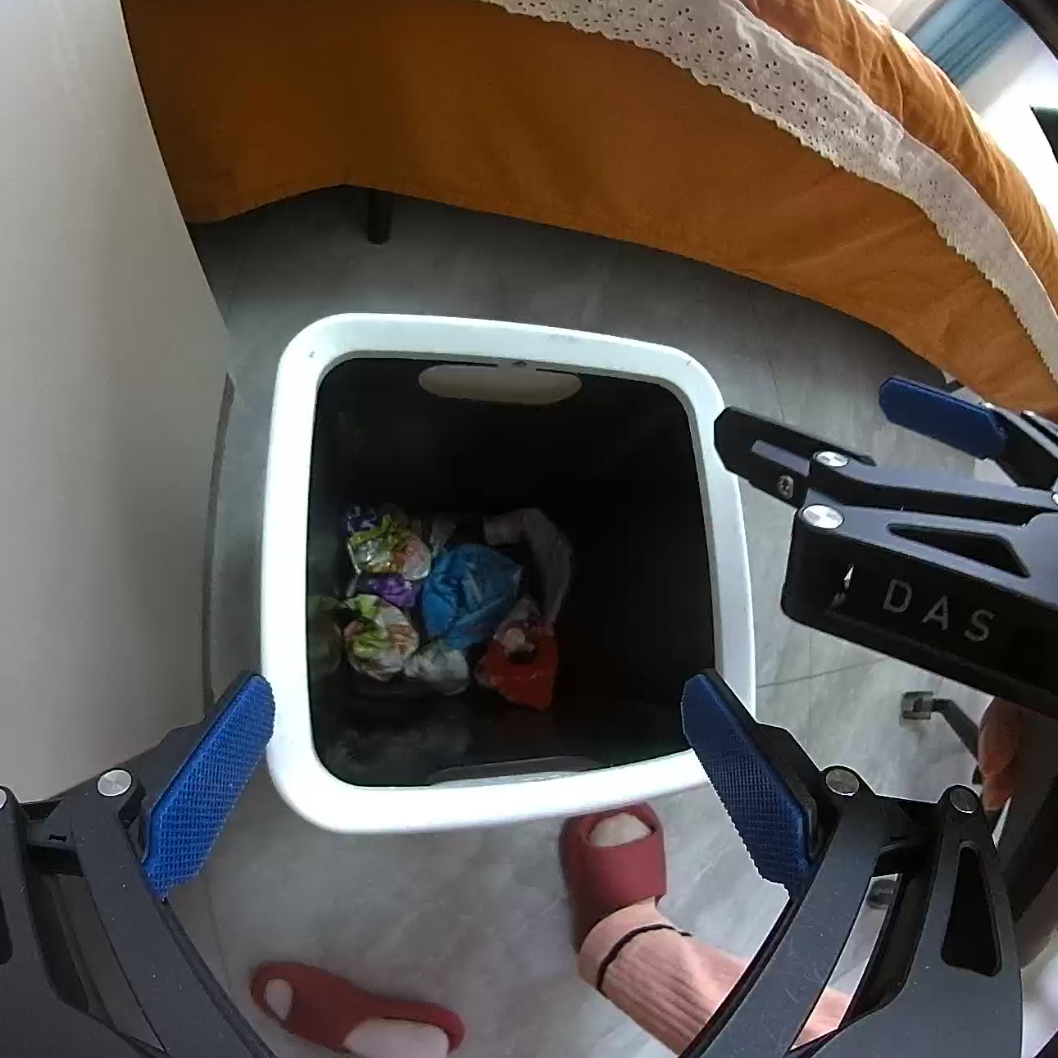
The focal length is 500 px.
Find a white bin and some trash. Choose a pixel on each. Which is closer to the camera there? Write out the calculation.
White bin: pixel (619, 460), depth ≈ 29.1 cm
Trash: pixel (469, 589), depth ≈ 39.8 cm
Comparison: 29.1 < 39.8
Closer: white bin
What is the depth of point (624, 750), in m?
0.211
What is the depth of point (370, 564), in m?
0.393
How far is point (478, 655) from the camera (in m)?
0.396
